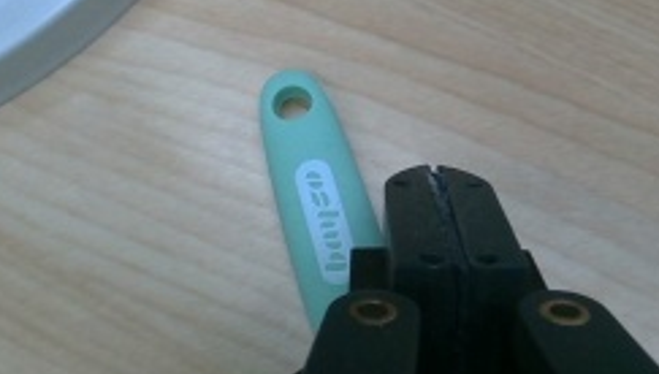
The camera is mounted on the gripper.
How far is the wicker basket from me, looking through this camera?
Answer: I don't see any wicker basket in this image.
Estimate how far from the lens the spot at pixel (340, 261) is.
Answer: Roughly 9.2 centimeters.
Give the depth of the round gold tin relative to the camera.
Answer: This photo doesn't show any round gold tin.
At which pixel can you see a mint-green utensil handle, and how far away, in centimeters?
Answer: (318, 210), 11.2 centimeters
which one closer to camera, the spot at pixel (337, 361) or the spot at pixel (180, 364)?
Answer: It's the spot at pixel (337, 361).
